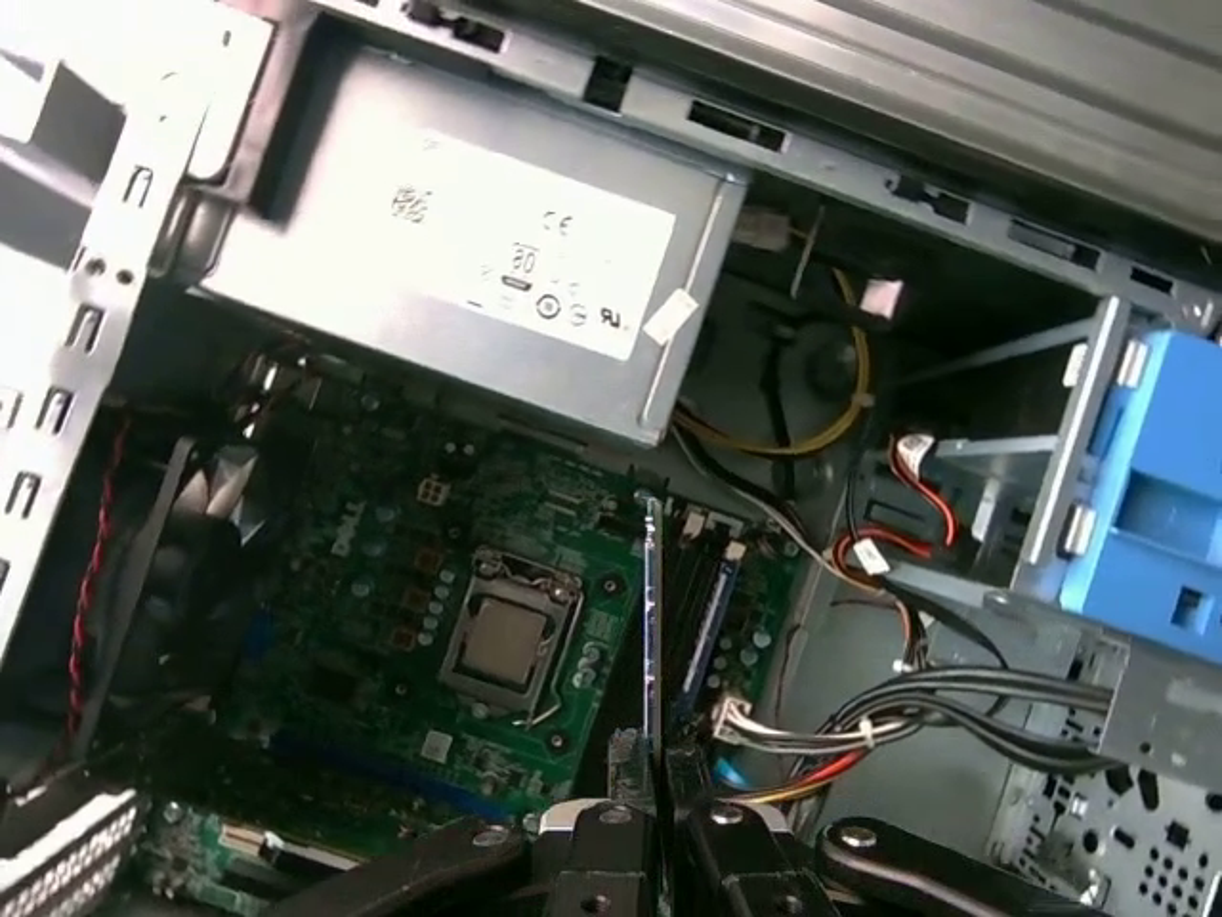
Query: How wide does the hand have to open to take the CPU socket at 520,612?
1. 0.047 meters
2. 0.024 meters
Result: 1. 0.047 meters
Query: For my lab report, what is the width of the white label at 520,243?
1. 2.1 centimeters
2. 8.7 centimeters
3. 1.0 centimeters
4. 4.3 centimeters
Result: 4. 4.3 centimeters
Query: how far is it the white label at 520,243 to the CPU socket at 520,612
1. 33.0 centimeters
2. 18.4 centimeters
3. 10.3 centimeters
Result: 2. 18.4 centimeters
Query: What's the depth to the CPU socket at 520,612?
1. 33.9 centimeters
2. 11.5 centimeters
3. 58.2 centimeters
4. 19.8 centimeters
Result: 1. 33.9 centimeters
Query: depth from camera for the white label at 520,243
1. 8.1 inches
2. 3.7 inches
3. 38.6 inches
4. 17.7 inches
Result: 1. 8.1 inches
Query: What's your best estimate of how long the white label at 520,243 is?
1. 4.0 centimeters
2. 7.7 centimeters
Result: 2. 7.7 centimeters
